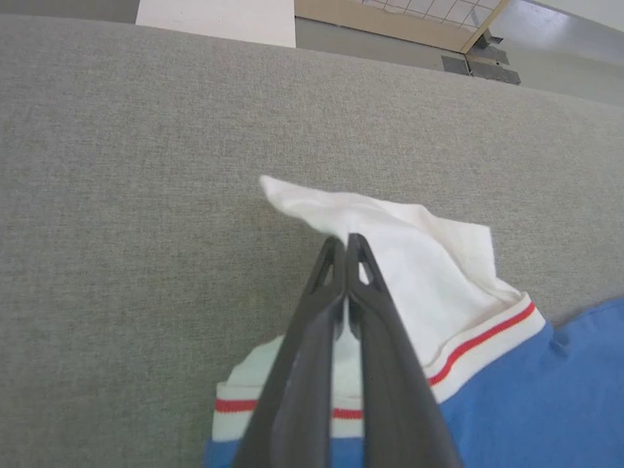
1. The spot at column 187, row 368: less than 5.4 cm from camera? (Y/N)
N
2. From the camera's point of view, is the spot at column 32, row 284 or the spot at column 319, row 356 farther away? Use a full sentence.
Of the spot at column 319, row 356 and the spot at column 32, row 284, the more distant from the viewpoint is the spot at column 32, row 284.
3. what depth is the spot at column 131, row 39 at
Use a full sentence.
The spot at column 131, row 39 appears at a camera distance of 17.9 cm.
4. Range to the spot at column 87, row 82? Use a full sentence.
Measured from the camera, the spot at column 87, row 82 is 16.4 cm away.
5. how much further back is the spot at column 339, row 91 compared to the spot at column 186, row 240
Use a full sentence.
The depth of the spot at column 339, row 91 exceeds that of the spot at column 186, row 240 by 4.9 cm.
